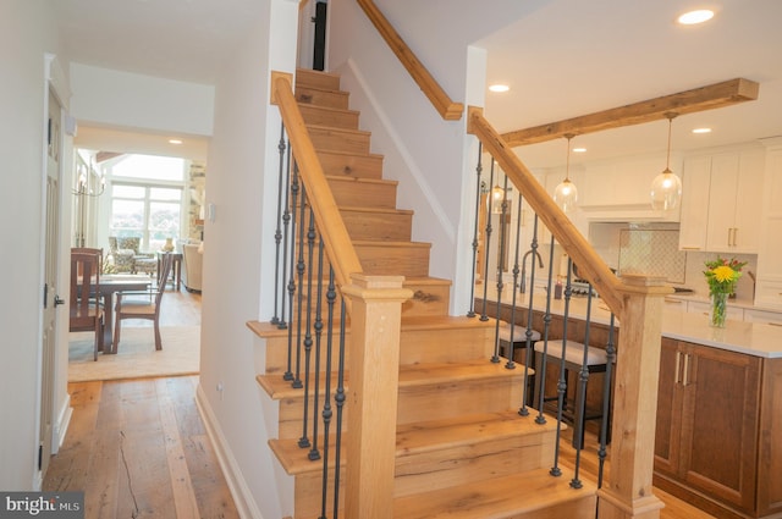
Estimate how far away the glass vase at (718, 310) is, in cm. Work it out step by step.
Opposite edges: (720, 292), (716, 327)
Real size ≈ 21.5 cm
Size in pixels = √((720 − 716)² + (327 − 292)²) = 35 px
Focal length ≈ 530 px
Distance from the camera = focal length × real size / size in pixels = 530 × 21.5 / 35 = 325.6 cm
